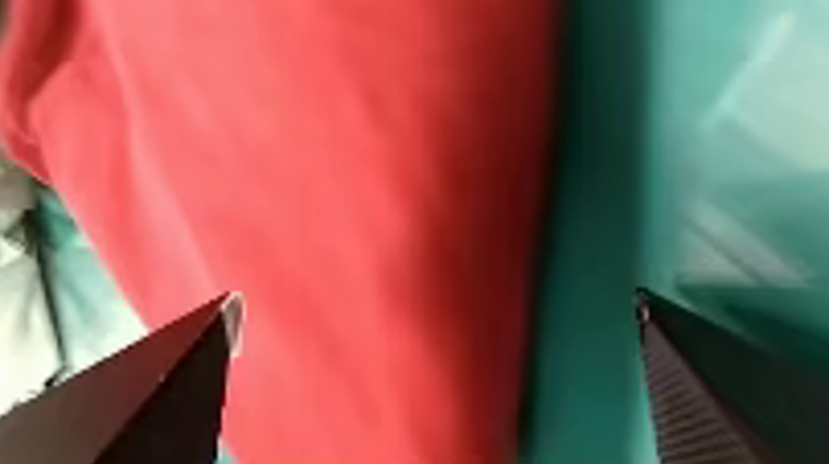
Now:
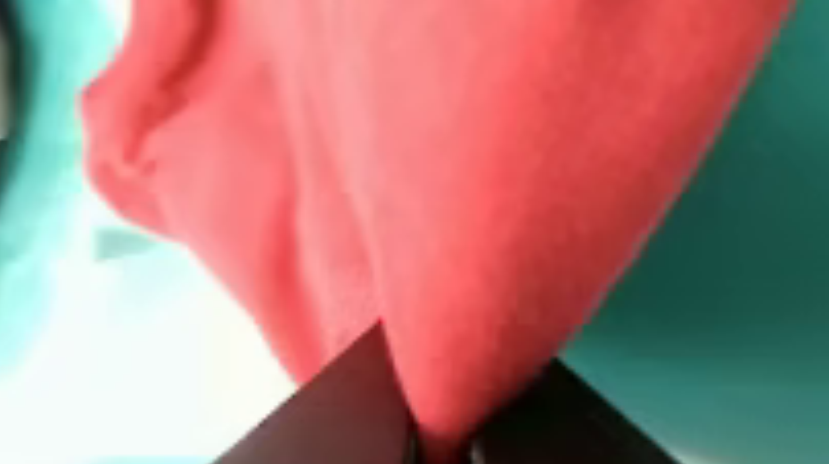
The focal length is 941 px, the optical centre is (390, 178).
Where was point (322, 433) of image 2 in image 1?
on the gripper
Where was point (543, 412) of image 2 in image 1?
on the gripper
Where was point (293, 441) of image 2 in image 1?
on the gripper
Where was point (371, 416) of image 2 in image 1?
on the gripper
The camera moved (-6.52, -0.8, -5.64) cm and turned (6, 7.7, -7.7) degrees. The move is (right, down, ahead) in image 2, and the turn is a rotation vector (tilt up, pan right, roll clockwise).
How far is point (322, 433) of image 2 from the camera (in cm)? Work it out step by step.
Same point in image 1: it moves with the camera, so can't triangulate
Depth ~ 11.2 cm
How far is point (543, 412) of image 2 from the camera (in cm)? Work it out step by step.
Same point in image 1: it moves with the camera, so can't triangulate
Depth ~ 12.0 cm
